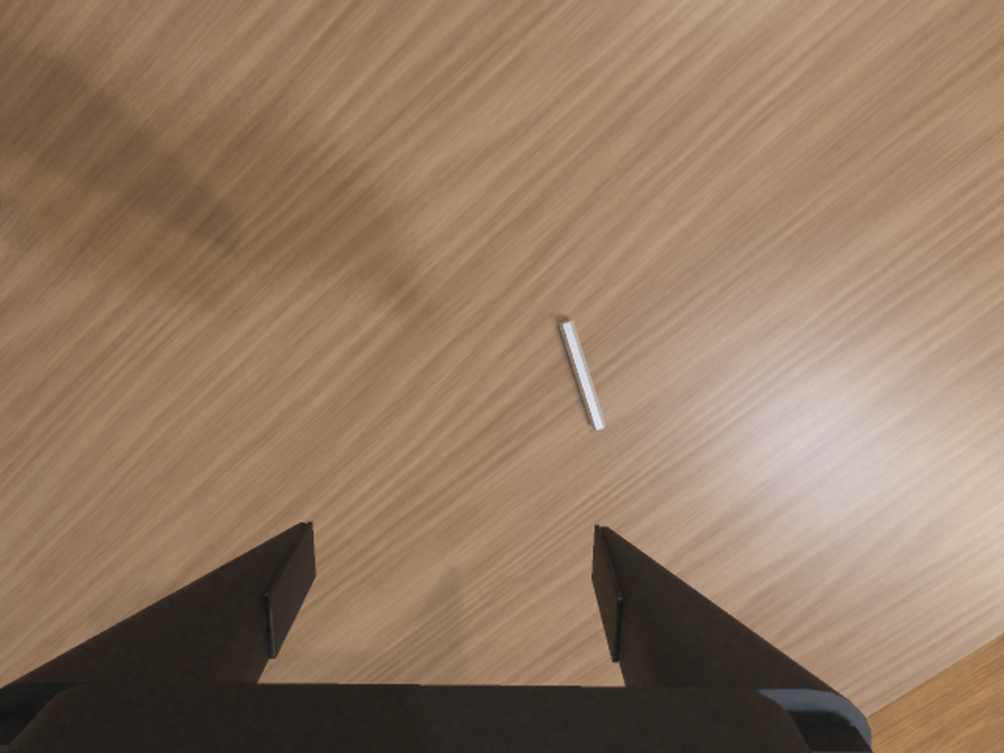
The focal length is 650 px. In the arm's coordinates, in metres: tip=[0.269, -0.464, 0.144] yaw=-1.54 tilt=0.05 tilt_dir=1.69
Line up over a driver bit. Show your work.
Driver bit: pixel (582, 374)
Going straight down, the gripper lands at: (484, 410)
Error right in the picture ≈ 0.041 m
Error up in the picture ≈ 0.019 m
Picture right, in the arm's axes = (cos(yaw), sin(yaw)) = (cos(-1.54), sin(-1.54)) = (0.031, -1.000)
Picture up, in the arm's axes = (-sin(yaw), cos(yaw)) = (1.000, 0.031)
Move = error right · picture right + error up · picture up = 0.041 · (0.031, -1.000) + 0.019 · (1.000, 0.031) = (0.020, -0.040) m
Goal = tip + move = (0.269, -0.464) + (0.020, -0.040) = (0.289, -0.504) m
Distance to move = √(0.020² + (-0.040)²) = 0.045 m
Lined up already (within 0.02 m)? 0.045 ≥ 0.02, so no
